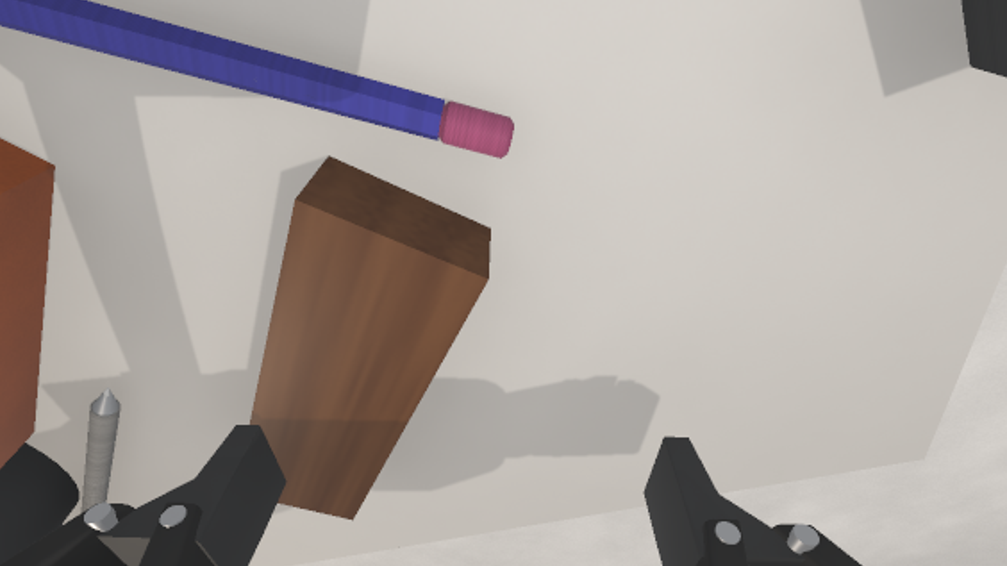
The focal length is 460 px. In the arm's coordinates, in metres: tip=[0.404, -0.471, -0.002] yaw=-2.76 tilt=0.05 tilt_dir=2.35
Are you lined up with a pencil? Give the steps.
Pencil: pixel (209, 58)
Where the gripper would land: (468, 385)
Gap right in the image ≈ -0.040 m
Gap up in the image ≈ 0.086 m
Image right, in the arm's axes = (cos(yaw), sin(yaw)) = (cos(-2.76), sin(-2.76)) = (-0.928, -0.372)
Image up, in the arm's axes = (-sin(yaw), cos(yaw)) = (0.372, -0.928)
Move = gap right * image right + gap up * image up = -0.040 * (-0.928, -0.372) + 0.086 * (0.372, -0.928) = (0.069, -0.065) m
Goal = tip + move = (0.404, -0.471) + (0.069, -0.065) = (0.473, -0.536) m
Distance to move = sqrt(0.069^2 + (-0.065)^2) = 0.095 m
Lined up (within 0.02 m)? 0.095 >= 0.02, so no
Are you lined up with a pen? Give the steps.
Pen: pixel (100, 449)
Where the gripper would land: (468, 385)
Gap right in the image ≈ -0.121 m
Gap up in the image ≈ -0.025 m
Image right, in the arm's axes = (cos(yaw), sin(yaw)) = (cos(-2.76), sin(-2.76)) = (-0.928, -0.372)
Image up, in the arm's axes = (-sin(yaw), cos(yaw)) = (0.372, -0.928)
Move = gap right * image right + gap up * image up = -0.121 * (-0.928, -0.372) + (-0.025) * (0.372, -0.928) = (0.103, 0.068) m
Goal = tip + move = (0.404, -0.471) + (0.103, 0.068) = (0.507, -0.403) m
Distance to move = sqrt(0.103^2 + 0.068^2) = 0.123 m
Lined up (within 0.02 m)? 0.123 >= 0.02, so no
